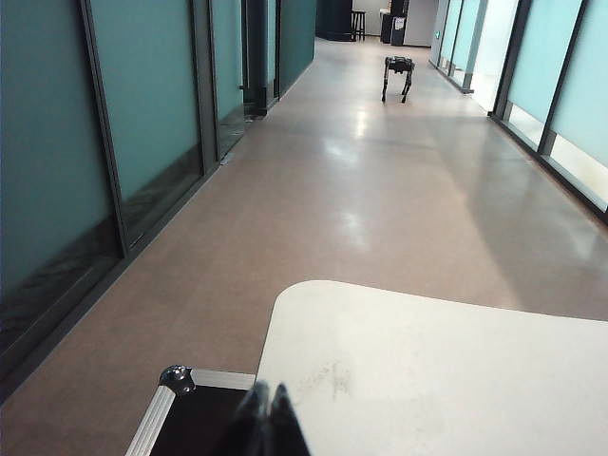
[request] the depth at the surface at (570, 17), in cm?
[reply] It's roughly 264.8 cm from the lens.
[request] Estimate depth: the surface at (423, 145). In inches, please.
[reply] Approximately 120.3 in.
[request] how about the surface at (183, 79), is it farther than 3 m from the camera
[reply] Nope
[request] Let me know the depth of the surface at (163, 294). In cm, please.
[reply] The camera is 145.4 cm from the surface at (163, 294).
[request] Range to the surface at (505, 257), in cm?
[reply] Around 183.7 cm.
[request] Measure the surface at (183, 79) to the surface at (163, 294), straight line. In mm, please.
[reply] It comes to 1037 mm.
